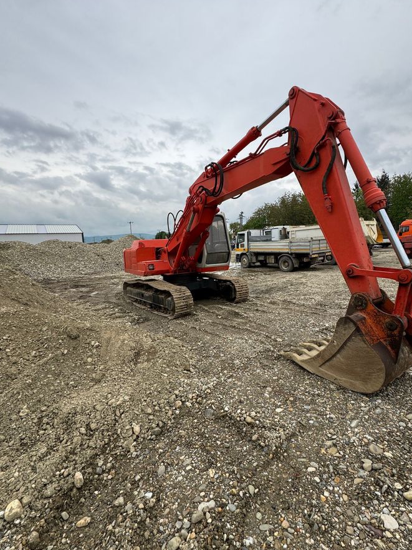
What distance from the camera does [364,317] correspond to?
3.08 metres

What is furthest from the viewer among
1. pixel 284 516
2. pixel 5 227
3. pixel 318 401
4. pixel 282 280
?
pixel 5 227

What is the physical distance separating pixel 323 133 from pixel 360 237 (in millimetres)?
1492

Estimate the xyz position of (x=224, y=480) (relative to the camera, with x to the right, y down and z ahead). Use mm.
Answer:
(155, 1668, 2236)

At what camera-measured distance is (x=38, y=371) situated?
12.5 feet

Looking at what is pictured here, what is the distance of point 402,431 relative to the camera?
2.61 metres

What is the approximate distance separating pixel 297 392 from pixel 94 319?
16.9 feet

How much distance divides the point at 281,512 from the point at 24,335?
4342 mm

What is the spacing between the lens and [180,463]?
2.43 m

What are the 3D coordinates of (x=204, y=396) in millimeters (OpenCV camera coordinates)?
(-11, 1487, 3368)

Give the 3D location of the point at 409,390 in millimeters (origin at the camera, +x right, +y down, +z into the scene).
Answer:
(2455, 1381, 3239)

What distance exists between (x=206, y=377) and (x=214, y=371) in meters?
0.20

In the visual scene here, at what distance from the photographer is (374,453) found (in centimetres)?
240

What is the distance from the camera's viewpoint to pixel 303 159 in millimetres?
3966

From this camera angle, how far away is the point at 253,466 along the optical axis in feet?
7.74

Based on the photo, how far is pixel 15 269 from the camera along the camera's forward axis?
1742 centimetres

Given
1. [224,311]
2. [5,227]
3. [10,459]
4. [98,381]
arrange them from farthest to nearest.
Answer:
1. [5,227]
2. [224,311]
3. [98,381]
4. [10,459]

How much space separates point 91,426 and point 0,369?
1.81m

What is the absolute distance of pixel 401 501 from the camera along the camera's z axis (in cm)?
196

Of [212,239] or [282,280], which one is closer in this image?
[212,239]

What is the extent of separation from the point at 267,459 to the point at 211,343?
271cm

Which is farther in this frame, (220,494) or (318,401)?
(318,401)

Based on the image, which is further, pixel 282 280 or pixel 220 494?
pixel 282 280
